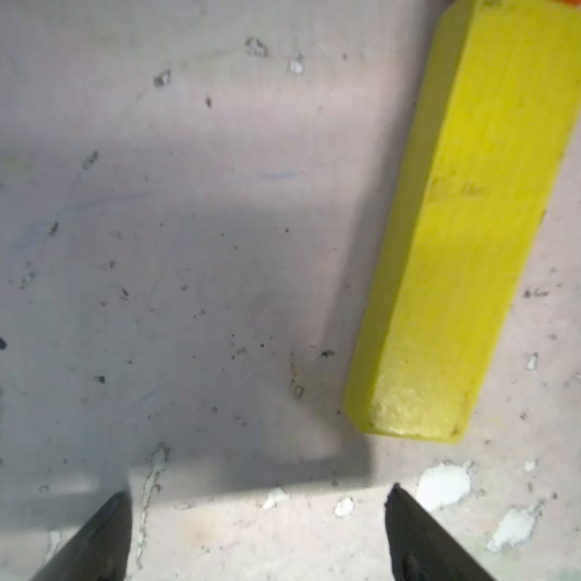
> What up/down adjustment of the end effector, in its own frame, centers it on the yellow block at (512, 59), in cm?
Up 10.0 cm
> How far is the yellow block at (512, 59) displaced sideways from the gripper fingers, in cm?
Right 4.9 cm
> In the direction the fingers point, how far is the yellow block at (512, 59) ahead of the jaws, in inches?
0.5 in
